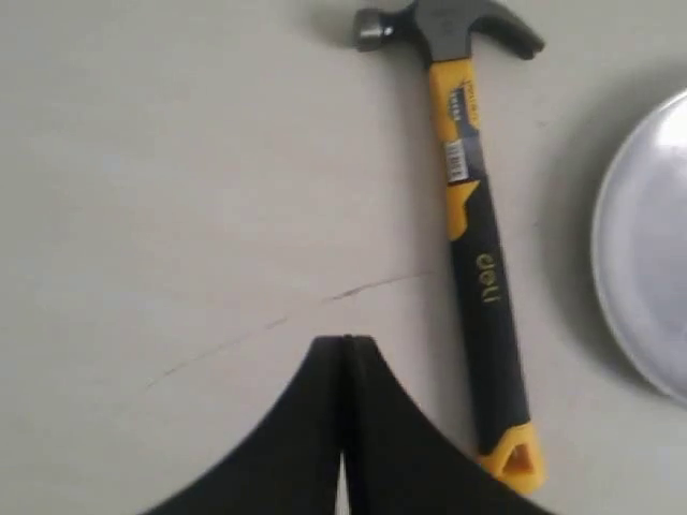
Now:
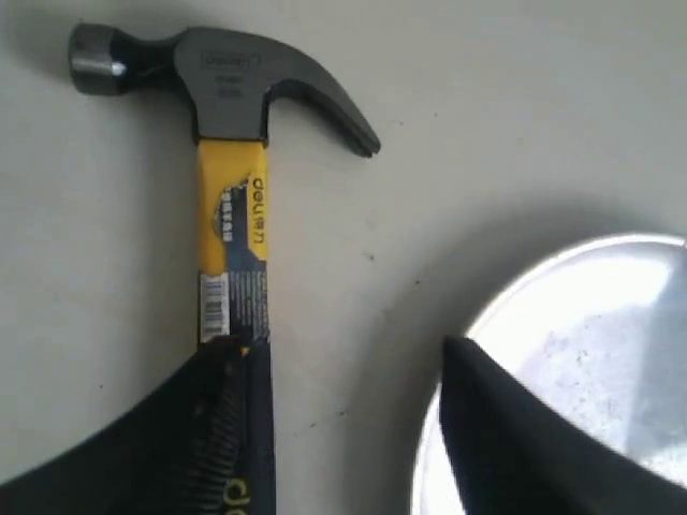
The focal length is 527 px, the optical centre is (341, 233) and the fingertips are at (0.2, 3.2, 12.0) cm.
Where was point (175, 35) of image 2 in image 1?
[411, 4]
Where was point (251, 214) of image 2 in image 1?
[468, 102]
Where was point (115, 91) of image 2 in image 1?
[379, 46]
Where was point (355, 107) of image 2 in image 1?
[524, 24]
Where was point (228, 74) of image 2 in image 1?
[447, 20]
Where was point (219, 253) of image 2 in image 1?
[453, 129]
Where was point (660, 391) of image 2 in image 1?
out of view
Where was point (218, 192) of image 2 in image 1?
[447, 92]
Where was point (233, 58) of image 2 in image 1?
[447, 10]
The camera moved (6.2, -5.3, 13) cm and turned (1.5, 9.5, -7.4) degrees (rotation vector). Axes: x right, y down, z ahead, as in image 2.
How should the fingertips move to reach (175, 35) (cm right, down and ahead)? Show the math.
Same point in image 1: (411, 4)
Lens distortion: small
Corrected for the turn = (411, 4) rotated by (-1.5, -9.5, 7.4) degrees = (350, 28)
Parallax in x = 350 − 175 = 175 px
Pixels from centre = 350 − 341 = 9 px
Depth = (focal length × move right − pixels from centre × move ahead) / parallax = (527 × 6.2 − 9 × 13) / 175 = (3267.4 − 117) / 175 = 3150.4 / 175 = 18.0 cm
Right of the camera = (x − centre x) × depth / focal length = (175 − 341) × 18.0 / 527 = -5.7 cm
Down from the camera = (y − centre y) × depth / focal length = (35 − 233) × 18.0 / 527 = -6.8 cm
Offset = (right, down, depth) − fingertips = (-5.7, -6.8, 18.0) − (0.2, 3.2, 12.0) = (-5.9, -10.0, 6.0) cm
Between the fingers? no
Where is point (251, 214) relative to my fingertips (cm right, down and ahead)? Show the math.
Same point in image 1: (468, 102)
Lens distortion: small
Corrected for the turn = (468, 102) rotated by (-1.5, -9.5, 7.4) degrees = (392, 131)
Parallax in x = 392 − 251 = 141 px
Pixels from centre = 392 − 341 = 51 px
Depth = (focal length × move right − pixels from centre × move ahead) / parallax = (527 × 6.2 − 51 × 13) / 141 = (3267.4 − 663) / 141 = 2604.4 / 141 = 18.5 cm
Right of the camera = (x − centre x) × depth / focal length = (251 − 341) × 18.5 / 527 = -3.2 cm
Down from the camera = (y − centre y) × depth / focal length = (214 − 233) × 18.5 / 527 = -0.7 cm
Offset = (right, down, depth) − fingertips = (-3.2, -0.7, 18.5) − (0.2, 3.2, 12.0) = (-3.4, -3.9, 6.5) cm
Between the fingers? no
